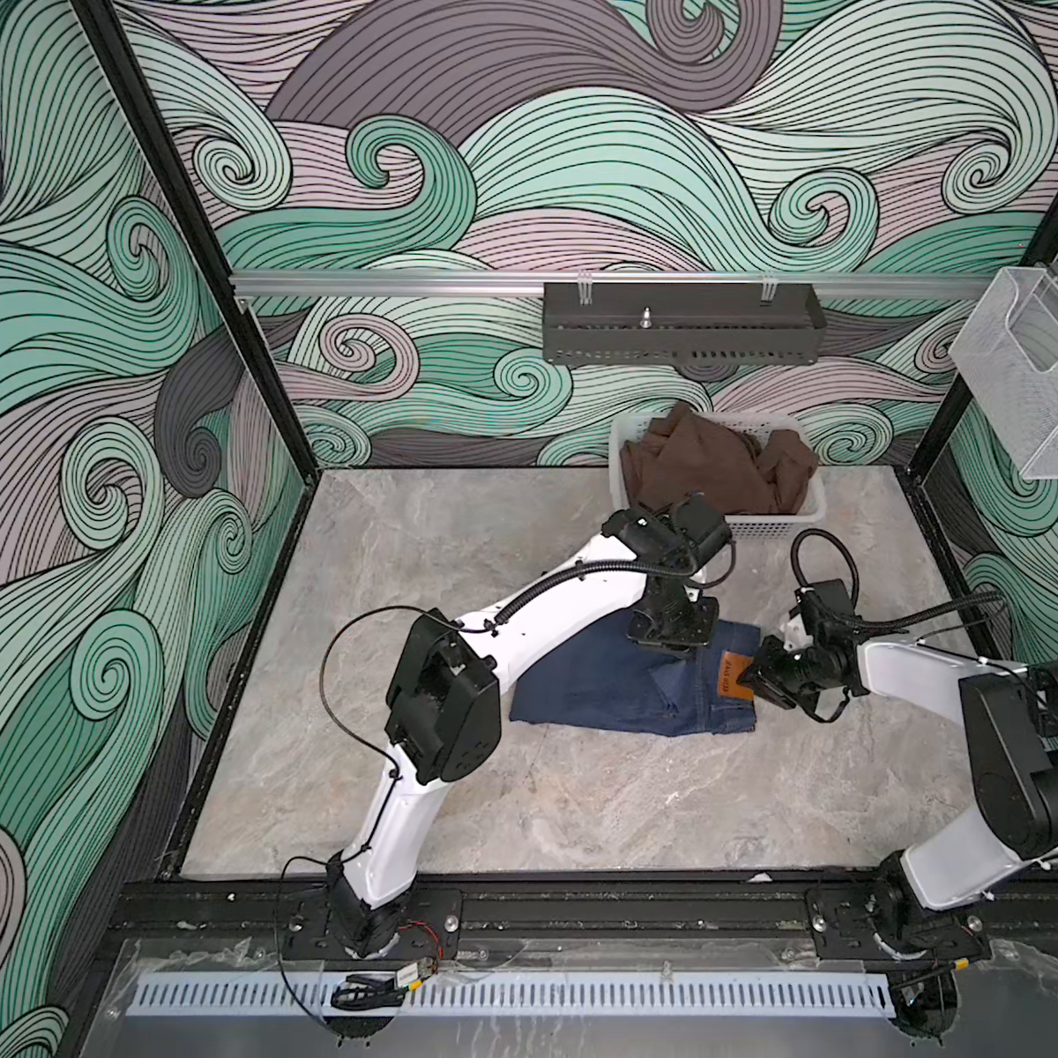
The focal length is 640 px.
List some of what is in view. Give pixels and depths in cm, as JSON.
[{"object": "black base rail", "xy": [469, 920], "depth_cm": 75.5}, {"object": "white slotted cable duct", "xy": [810, 994], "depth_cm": 71.1}]
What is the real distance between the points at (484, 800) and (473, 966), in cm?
18.2
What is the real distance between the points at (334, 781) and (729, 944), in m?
0.538
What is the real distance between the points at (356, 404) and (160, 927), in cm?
81.7
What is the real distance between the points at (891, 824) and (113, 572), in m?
1.021
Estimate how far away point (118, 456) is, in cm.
77.2
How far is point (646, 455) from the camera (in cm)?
114.7
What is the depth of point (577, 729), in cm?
90.7
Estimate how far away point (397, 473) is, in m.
1.257
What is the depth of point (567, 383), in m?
1.154
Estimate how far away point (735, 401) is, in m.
1.193
